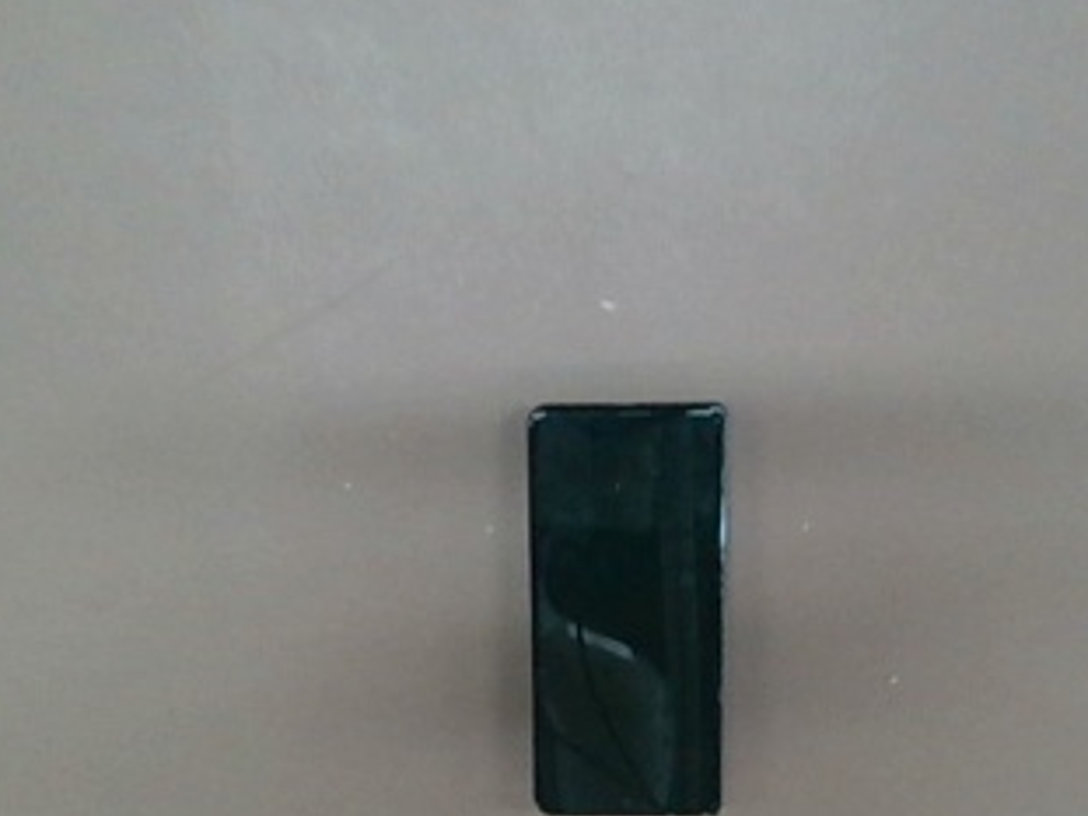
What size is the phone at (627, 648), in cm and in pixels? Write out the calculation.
Real size ~ 15.8 cm
Edge pixels: (627, 404), (627, 814)
Size in the image = 814 - 404 = 410 px
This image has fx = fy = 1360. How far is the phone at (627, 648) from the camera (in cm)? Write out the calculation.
Depth = focal length * real size / size in the image = 1360 * 15.8 / 410 = 52.4 cm
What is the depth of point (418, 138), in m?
0.478
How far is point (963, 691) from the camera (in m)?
0.519
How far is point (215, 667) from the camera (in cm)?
51.9
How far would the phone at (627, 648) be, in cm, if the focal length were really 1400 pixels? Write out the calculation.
Depth = focal length * real size / size in the image = 1400 * 15.8 / 410 = 54.0 cm
